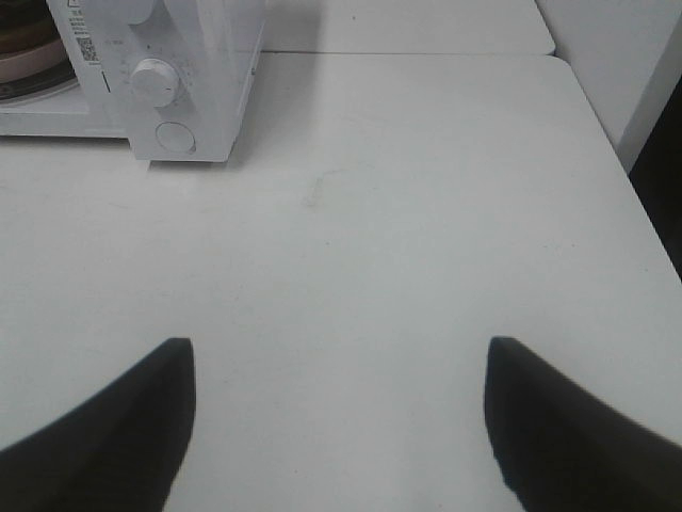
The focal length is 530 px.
Gripper-view vertical move to the round button seen at [155, 80]:
up
side offset the round button seen at [155, 80]:
147 millimeters to the left
fingertip plane to the round button seen at [155, 80]:
363 millimeters
